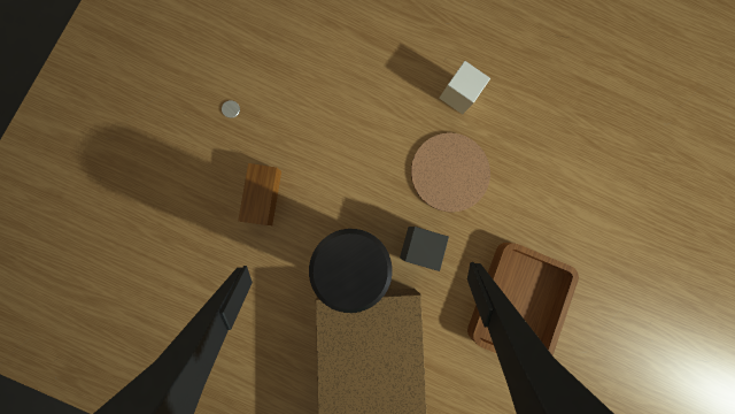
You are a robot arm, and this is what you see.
Question: In the approach direction, what's the distance between the fingertips and the block at pixel (260, 194)?
Answer: Approx. 18.1 centimetres

Question: The spot at pixel (130, 100): still ahead of the fingertips after they advance 35 centimetres in the direction they face?
Answer: No

Question: How far does the TCP still need to travel forward to reach the level of the can at pixel (350, 270)?
Answer: Approx. 6.4 centimetres

Question: From the tips of the fingers, how far is it to the block at pixel (464, 87)?
Answer: Approx. 27.9 centimetres

Question: What's the remaining forward stroke to the cube at pixel (424, 247)?
Answer: Approx. 14.2 centimetres

